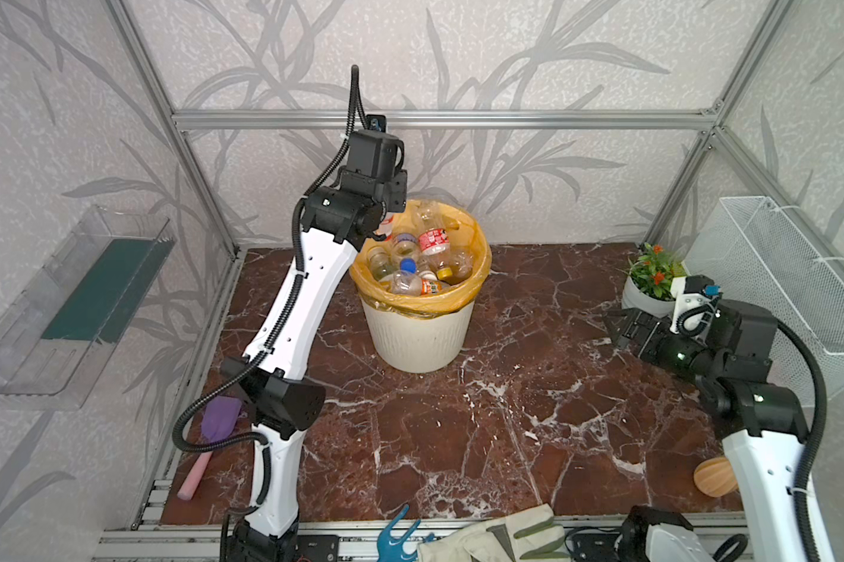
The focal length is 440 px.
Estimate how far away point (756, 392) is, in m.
0.488
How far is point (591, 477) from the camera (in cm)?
84.4
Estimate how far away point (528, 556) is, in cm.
74.7
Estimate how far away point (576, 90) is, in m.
0.935
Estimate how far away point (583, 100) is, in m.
0.955
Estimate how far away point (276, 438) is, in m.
0.569
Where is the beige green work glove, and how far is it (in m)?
(521, 559), 0.741 m
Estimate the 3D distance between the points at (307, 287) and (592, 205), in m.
0.906
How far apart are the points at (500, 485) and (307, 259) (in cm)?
58.6
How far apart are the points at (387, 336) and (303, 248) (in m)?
0.381
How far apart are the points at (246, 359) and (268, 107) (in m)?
0.660
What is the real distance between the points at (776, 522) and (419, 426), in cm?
60.1
